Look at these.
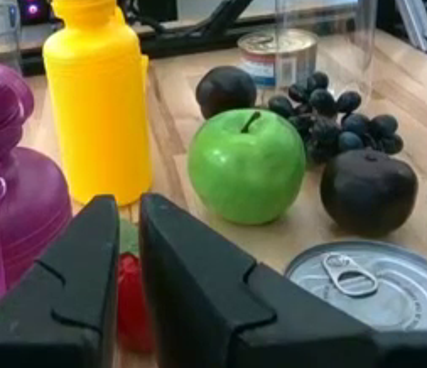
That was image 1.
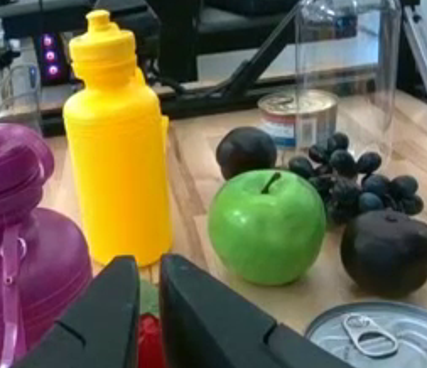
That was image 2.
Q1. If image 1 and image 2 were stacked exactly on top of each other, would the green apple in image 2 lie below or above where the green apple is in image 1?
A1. Below.

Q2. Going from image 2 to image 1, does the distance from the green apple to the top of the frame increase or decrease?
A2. Decrease.

